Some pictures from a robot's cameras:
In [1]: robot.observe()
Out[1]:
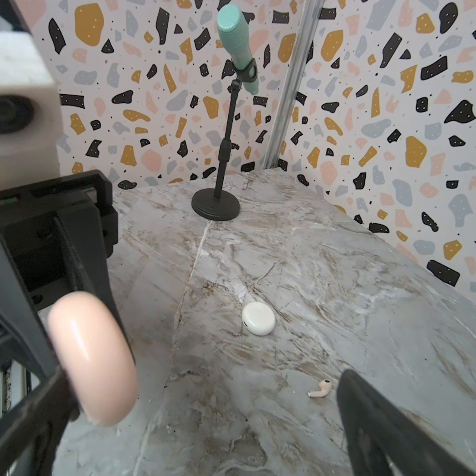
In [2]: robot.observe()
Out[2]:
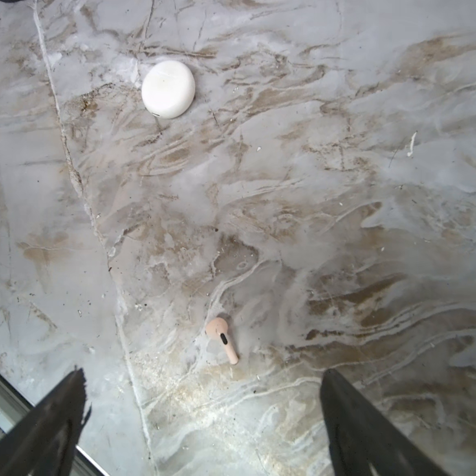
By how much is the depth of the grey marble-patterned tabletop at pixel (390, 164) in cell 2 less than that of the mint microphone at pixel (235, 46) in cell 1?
0.222 m
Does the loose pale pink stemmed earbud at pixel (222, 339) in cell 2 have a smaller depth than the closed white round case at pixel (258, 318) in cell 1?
yep
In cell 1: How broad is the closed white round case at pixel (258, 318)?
0.050 m
